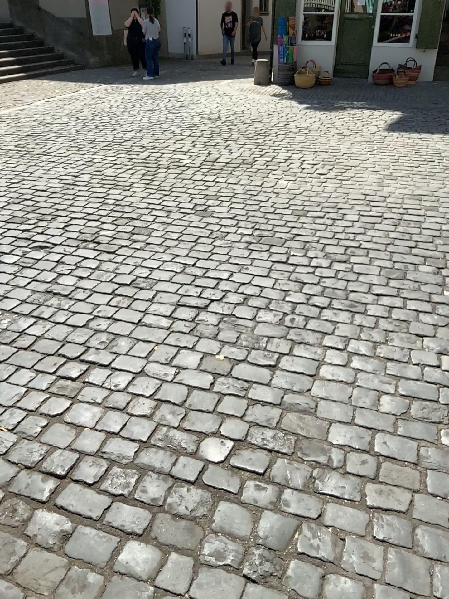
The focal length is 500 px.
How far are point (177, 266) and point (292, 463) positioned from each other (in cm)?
176

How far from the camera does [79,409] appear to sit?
2176mm

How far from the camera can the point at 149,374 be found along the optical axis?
238 cm

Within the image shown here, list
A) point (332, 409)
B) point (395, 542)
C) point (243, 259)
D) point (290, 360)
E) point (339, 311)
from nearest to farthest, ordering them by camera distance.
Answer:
point (395, 542)
point (332, 409)
point (290, 360)
point (339, 311)
point (243, 259)

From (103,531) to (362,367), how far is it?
1.37 meters

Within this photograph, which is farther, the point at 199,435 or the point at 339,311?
the point at 339,311

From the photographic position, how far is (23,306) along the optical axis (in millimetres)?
2992

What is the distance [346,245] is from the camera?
11.7 ft

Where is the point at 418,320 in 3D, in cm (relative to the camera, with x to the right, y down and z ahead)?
(106, 13, 274)

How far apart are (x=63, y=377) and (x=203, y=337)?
731 millimetres

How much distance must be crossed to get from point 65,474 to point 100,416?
0.31 meters

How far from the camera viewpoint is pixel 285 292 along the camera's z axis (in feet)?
9.90

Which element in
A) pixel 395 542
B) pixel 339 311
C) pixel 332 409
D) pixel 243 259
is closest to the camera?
pixel 395 542

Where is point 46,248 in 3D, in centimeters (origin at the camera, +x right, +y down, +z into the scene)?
(-133, -37, 370)

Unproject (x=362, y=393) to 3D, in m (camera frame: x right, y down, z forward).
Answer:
(0.62, 0.43, 2.25)

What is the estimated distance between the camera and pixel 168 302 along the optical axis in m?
2.96

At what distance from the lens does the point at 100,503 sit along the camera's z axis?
177 centimetres

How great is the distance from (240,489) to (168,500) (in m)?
0.26

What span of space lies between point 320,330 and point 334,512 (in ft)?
3.64

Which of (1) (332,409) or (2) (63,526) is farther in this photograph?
(1) (332,409)

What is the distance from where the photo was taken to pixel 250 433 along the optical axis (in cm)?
206

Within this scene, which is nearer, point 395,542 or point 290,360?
point 395,542

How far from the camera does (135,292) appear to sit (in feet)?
10.1
